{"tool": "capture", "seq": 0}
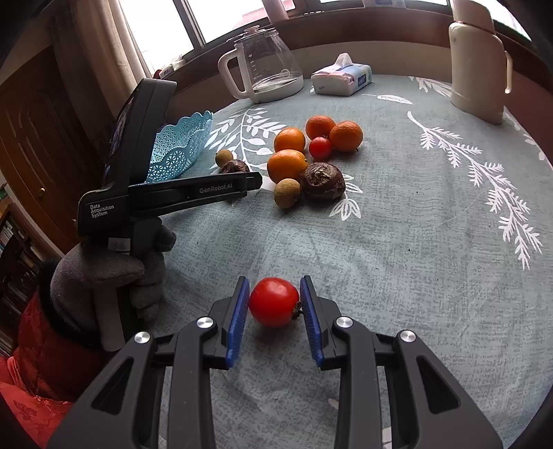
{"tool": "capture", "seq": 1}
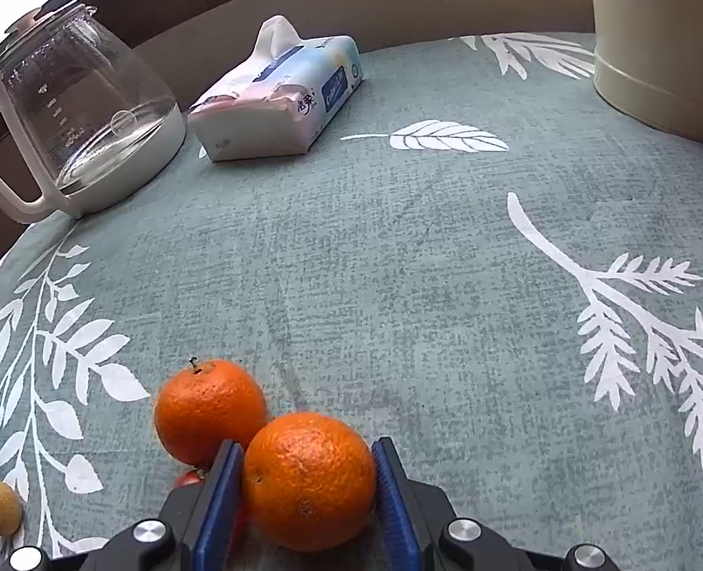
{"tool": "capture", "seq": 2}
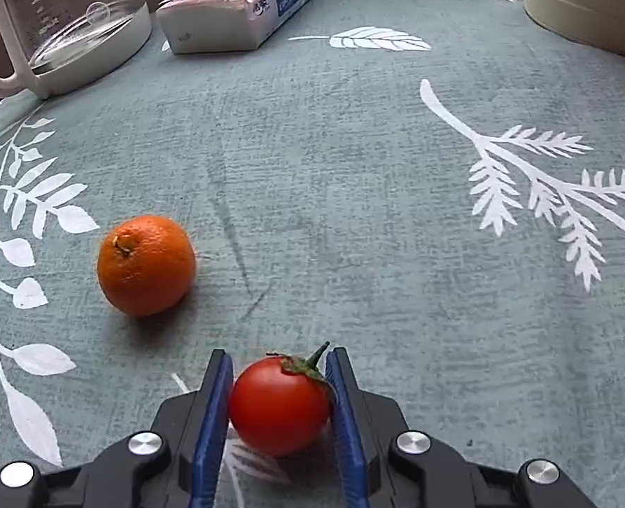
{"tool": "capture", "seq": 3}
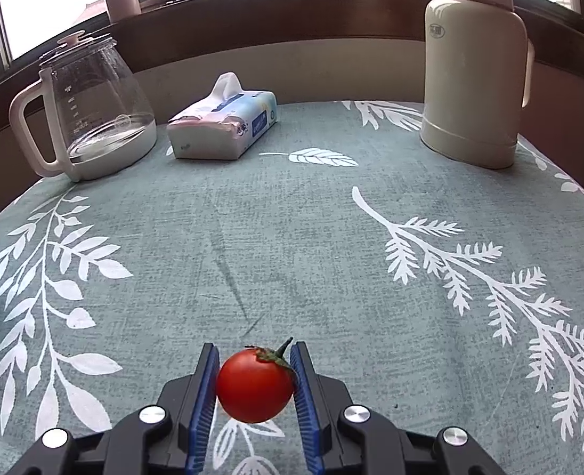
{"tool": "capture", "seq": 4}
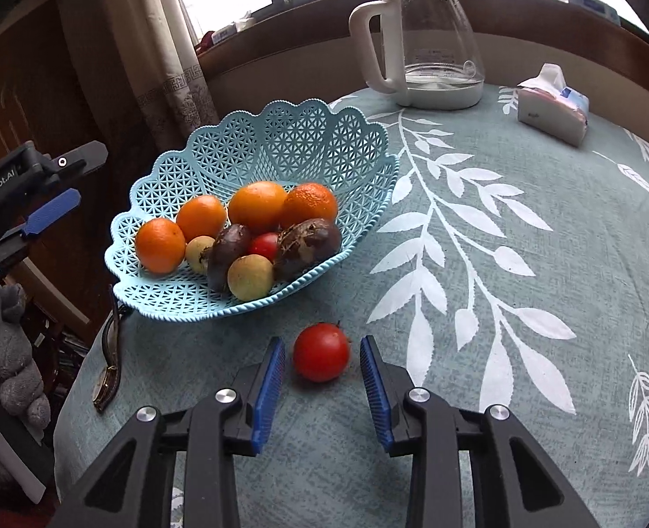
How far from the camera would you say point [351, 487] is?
The depth is 8.6 centimetres.
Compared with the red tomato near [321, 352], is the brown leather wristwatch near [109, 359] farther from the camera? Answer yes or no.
yes
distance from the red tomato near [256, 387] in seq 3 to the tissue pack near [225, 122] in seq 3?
~30.1 centimetres
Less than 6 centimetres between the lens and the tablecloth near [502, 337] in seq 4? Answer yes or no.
no
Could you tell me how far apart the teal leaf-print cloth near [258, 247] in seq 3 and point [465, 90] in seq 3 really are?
About 27.1 centimetres.
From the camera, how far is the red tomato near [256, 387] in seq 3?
Somewhere near 9.9 centimetres.
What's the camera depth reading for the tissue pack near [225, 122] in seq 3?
33.6 centimetres or so.
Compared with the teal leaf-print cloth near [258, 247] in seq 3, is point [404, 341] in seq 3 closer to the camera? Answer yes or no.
yes
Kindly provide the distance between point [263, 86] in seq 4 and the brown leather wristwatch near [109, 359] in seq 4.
Best guess: 80.1 centimetres.
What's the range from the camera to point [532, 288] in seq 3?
Close to 17.7 centimetres.
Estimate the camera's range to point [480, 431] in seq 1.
It's 12.5 centimetres away.
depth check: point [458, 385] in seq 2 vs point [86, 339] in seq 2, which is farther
Point [86, 339] in seq 2 is deeper.
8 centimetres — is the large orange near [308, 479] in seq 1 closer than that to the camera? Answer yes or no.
no
